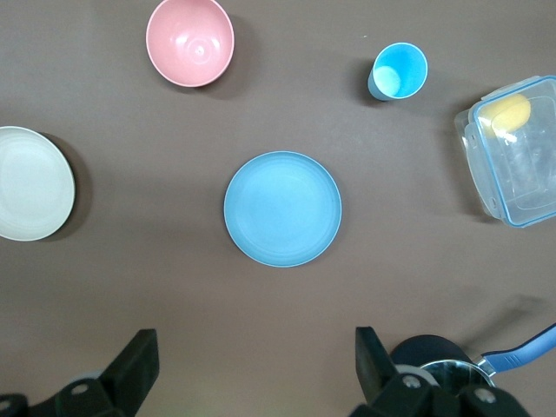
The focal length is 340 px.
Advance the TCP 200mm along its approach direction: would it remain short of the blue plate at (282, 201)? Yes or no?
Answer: yes
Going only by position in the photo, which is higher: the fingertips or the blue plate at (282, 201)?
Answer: In the photo, the blue plate at (282, 201) appears higher than the fingertips.
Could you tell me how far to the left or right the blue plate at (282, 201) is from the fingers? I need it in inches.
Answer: From here, 0.8in right.
